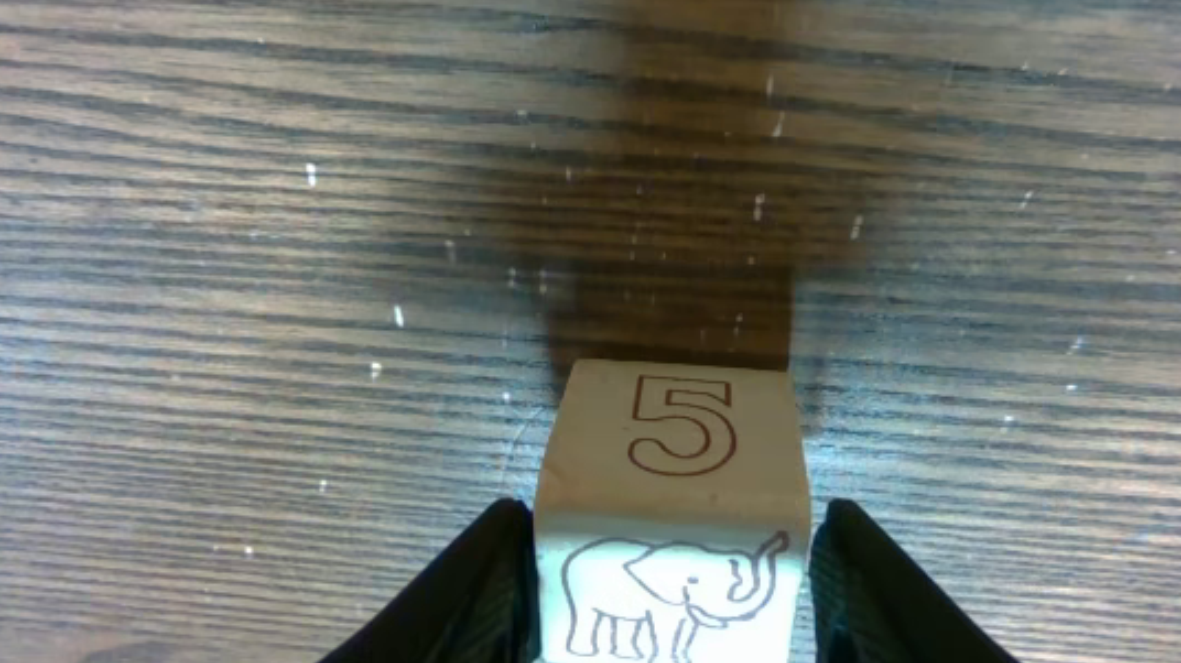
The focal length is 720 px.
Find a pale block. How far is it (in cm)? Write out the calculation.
Location: (670, 487)
Opposite edges: (536, 510), (808, 530)
Size in the image = sqrt((808 - 536)^2 + (530 - 510)^2) = 273 px
Actual size: about 3.0 cm
Distance = focal length * actual size / size in the image = 720 * 3.0 / 273 = 7.9 cm
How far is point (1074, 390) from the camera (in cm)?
10.1
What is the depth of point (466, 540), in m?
0.081
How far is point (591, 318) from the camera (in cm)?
10.1
